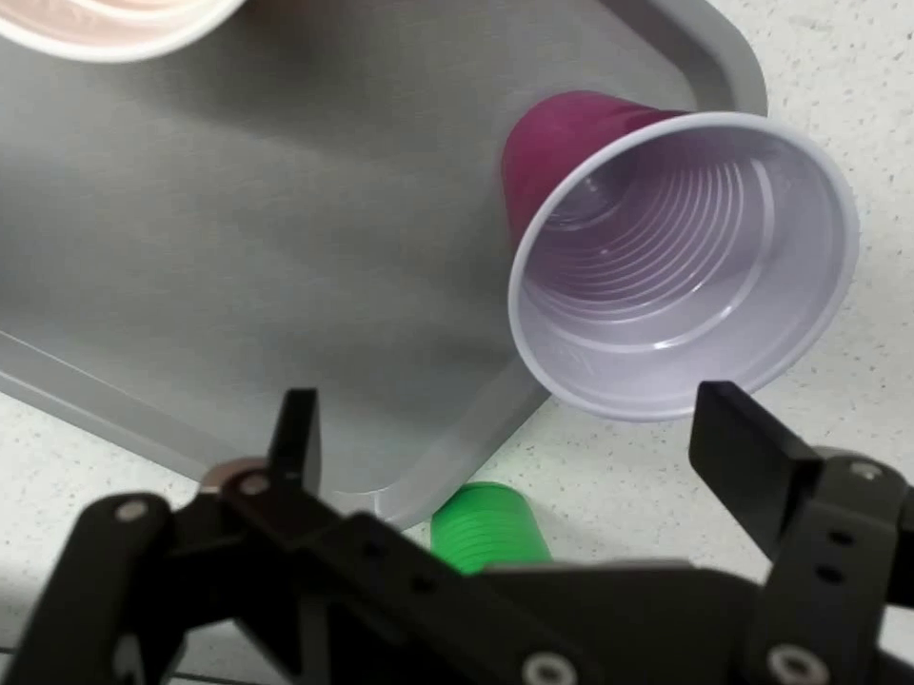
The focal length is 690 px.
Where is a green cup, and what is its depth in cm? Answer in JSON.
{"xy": [486, 527], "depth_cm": 35.4}
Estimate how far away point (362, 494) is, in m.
0.385
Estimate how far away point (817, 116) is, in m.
0.286
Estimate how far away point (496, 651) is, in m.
0.071
